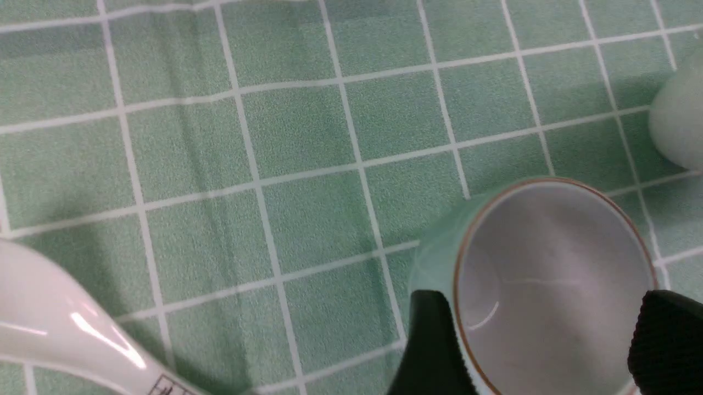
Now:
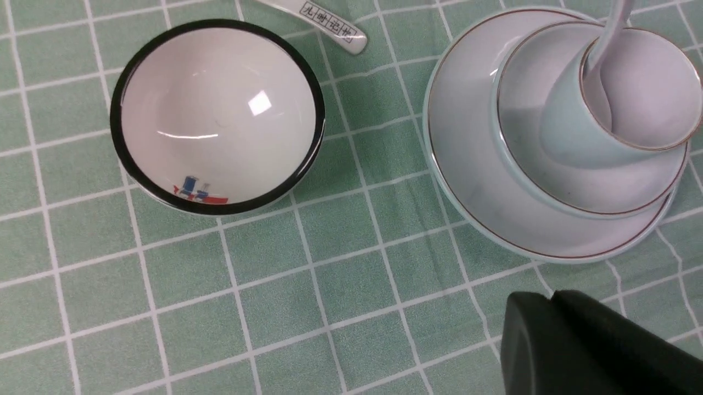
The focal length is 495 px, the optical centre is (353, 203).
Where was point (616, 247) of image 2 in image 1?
out of view
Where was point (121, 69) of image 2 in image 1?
out of view
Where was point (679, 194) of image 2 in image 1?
out of view
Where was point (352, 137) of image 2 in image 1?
out of view
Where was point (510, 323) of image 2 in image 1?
on the gripper
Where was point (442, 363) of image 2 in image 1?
out of view
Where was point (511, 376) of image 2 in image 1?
on the gripper
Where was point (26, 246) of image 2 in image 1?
out of view
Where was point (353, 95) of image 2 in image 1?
out of view
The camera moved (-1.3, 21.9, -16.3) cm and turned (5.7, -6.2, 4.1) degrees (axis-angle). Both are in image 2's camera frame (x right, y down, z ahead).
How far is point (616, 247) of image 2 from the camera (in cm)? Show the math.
Same point in image 1: out of view, so can't triangulate
Estimated depth: about 32.3 cm
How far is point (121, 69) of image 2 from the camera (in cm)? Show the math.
Same point in image 1: out of view, so can't triangulate
Estimated depth: about 32.3 cm
